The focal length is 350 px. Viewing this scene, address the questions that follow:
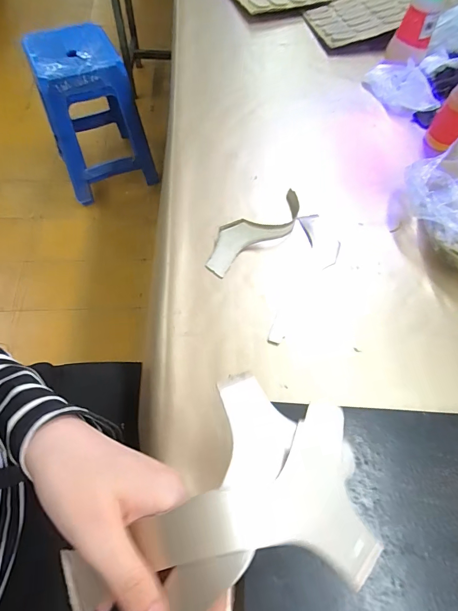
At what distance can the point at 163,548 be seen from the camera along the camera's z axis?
18.4 centimetres

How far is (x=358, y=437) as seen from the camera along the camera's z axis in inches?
12.84

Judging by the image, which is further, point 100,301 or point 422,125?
point 100,301

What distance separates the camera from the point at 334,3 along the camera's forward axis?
65.7 cm

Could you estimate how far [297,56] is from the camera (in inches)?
24.41

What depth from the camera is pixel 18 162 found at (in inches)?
53.26

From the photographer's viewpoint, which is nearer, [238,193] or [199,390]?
[199,390]

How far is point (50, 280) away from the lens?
3.930 ft

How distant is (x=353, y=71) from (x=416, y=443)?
0.59m

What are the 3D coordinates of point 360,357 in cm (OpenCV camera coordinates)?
(14.4, 5.7, 38.4)

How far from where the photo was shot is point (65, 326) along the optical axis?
3.747 ft

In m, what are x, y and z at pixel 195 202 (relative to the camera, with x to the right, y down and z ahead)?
(-0.045, -0.140, 0.475)

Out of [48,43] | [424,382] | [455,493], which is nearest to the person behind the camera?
[455,493]

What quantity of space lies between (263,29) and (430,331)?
0.60 metres

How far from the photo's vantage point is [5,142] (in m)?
1.49

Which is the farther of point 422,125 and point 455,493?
point 422,125

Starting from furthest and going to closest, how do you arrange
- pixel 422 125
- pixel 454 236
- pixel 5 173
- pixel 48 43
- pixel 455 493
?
pixel 5 173 > pixel 48 43 > pixel 422 125 > pixel 454 236 > pixel 455 493

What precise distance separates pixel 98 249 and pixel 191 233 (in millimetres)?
897

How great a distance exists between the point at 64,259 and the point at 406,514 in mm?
1222

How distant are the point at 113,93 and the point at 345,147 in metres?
0.84

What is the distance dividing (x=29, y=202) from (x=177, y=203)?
3.586 ft

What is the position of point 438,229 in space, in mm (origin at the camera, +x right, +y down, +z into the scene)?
(264, -96, 443)

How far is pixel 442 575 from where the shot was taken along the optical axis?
28.6cm
